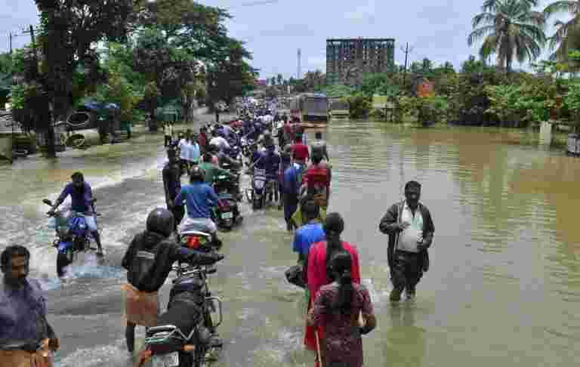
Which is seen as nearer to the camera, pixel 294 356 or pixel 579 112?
pixel 294 356

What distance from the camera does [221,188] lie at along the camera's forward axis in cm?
1039

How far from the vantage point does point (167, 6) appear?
167 feet

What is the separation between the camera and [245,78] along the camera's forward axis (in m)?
56.8

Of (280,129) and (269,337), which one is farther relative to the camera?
(280,129)

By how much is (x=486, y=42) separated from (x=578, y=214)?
137 feet

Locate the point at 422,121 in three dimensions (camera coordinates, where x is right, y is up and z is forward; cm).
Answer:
(1150, 541, 4725)

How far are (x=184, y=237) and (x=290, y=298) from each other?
1.74 metres

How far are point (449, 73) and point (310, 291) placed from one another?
73830 millimetres

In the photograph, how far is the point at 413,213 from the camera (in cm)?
574

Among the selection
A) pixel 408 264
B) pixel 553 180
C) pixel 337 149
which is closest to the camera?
pixel 408 264

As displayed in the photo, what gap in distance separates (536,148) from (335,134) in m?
13.9

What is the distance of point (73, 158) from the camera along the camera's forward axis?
22641 millimetres

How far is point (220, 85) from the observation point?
5622 cm

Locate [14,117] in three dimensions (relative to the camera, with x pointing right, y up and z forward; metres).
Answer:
(-11.00, 2.64, 21.75)

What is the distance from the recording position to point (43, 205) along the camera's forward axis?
1258 cm

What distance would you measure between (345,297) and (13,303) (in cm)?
206

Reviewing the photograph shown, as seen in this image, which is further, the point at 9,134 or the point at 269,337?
the point at 9,134

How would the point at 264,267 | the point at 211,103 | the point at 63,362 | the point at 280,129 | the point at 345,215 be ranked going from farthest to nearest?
the point at 211,103
the point at 280,129
the point at 345,215
the point at 264,267
the point at 63,362

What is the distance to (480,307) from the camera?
21.4ft

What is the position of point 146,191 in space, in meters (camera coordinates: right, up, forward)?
(-3.69, -0.20, 14.05)

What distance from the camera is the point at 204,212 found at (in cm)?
694

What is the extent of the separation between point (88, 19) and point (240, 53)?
113 ft
